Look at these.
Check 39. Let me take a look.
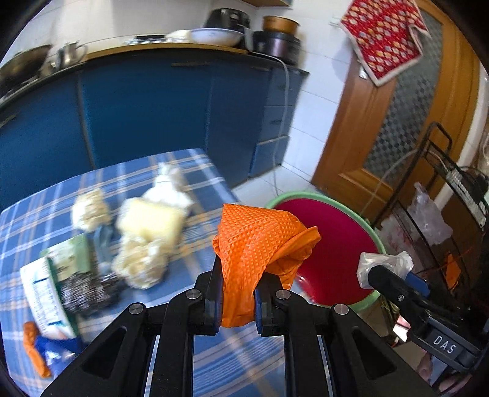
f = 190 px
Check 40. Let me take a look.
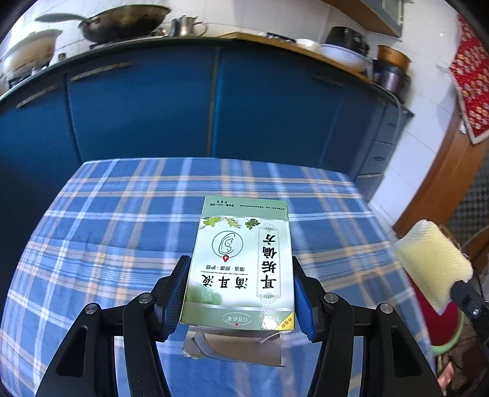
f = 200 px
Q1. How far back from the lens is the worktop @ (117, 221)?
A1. 8.5 inches

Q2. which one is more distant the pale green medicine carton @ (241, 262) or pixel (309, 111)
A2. pixel (309, 111)

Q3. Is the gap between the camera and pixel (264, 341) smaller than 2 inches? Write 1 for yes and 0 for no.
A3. 0

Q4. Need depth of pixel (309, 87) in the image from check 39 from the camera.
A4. 40.3 inches

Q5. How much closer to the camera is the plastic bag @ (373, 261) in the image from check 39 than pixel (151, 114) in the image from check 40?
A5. 11.4 inches

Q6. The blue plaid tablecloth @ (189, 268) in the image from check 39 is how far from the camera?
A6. 7.7 inches

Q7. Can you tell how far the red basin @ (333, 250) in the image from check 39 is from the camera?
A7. 15.7 inches

